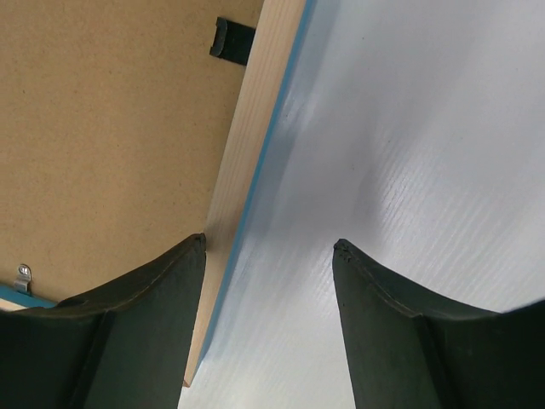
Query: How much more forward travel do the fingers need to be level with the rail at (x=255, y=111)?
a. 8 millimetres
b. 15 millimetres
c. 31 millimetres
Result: c
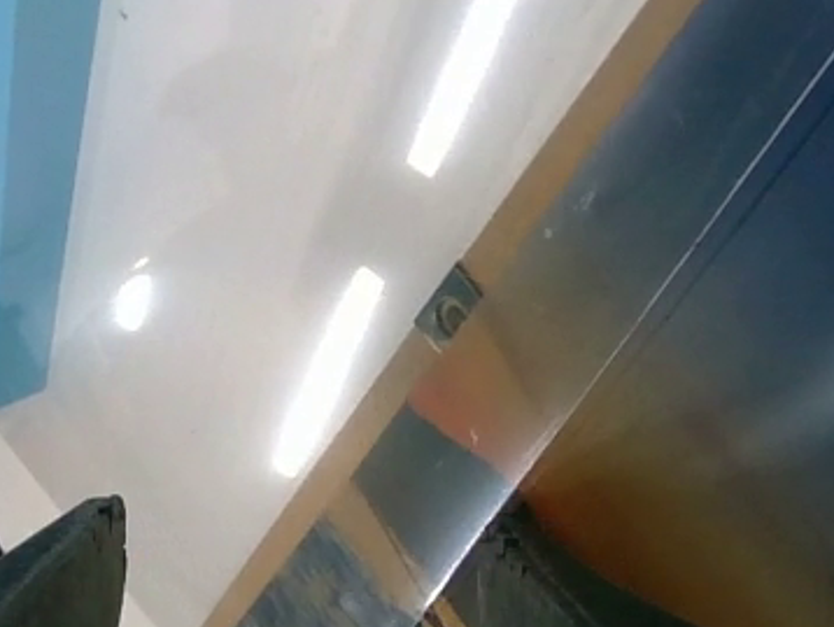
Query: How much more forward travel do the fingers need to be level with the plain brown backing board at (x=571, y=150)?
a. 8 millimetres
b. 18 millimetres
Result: b
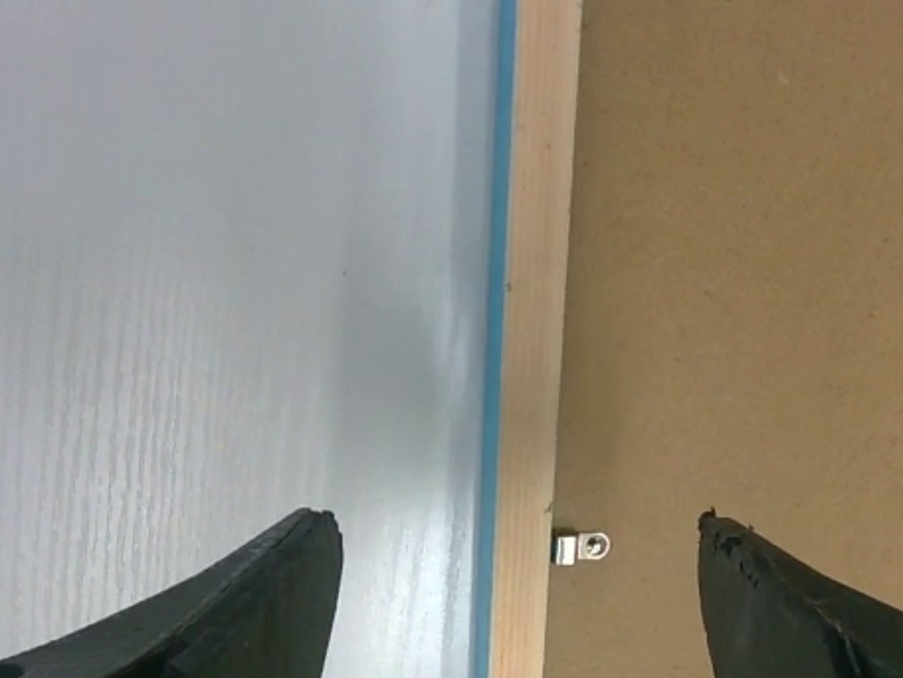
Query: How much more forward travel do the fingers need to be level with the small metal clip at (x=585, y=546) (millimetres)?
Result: 32 millimetres.
